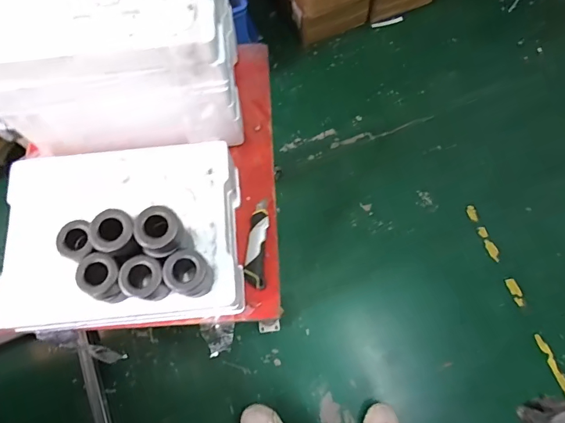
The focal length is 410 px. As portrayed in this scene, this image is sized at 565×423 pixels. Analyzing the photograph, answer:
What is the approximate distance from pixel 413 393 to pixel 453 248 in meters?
0.496

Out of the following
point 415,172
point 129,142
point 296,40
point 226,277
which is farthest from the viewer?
point 296,40

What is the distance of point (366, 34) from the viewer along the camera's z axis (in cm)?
176.5

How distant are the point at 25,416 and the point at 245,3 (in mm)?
1474

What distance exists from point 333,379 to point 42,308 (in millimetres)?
922

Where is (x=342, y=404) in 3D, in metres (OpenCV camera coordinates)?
(0.186, 0.602, 1.265)

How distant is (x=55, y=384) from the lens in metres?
1.249

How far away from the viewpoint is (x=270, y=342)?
4.345 feet

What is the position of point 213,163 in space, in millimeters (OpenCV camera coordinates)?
(-120, -83, 699)

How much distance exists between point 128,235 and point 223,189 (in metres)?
0.187

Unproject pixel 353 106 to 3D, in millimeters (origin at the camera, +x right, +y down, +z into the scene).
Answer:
(279, -411, 1586)

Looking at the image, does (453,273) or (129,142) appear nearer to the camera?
(129,142)

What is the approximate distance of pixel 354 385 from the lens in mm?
1304

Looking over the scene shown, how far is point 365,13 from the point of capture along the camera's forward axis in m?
1.676

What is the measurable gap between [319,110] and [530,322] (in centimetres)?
104.5

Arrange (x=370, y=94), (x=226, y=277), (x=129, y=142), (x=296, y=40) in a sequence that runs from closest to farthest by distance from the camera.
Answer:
1. (x=226, y=277)
2. (x=129, y=142)
3. (x=370, y=94)
4. (x=296, y=40)

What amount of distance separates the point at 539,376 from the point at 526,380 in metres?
0.040

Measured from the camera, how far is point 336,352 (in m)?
1.335

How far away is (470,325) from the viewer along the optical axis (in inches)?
52.10

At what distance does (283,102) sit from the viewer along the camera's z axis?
1588 mm

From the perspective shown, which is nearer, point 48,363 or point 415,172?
point 48,363

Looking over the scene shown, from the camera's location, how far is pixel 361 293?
4.631 feet

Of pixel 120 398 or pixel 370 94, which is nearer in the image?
pixel 120 398
